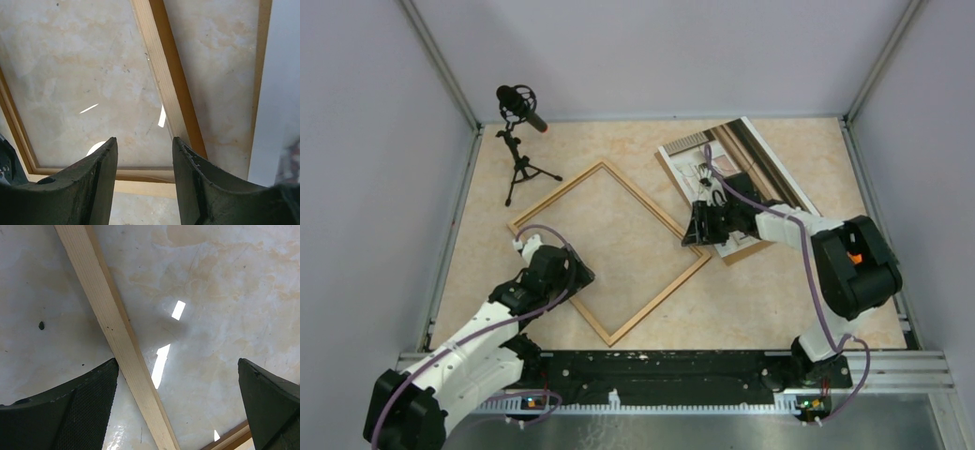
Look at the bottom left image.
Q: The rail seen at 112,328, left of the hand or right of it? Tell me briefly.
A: Looks like left.
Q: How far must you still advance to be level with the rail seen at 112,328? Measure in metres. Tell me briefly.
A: That'd be 0.010 m.
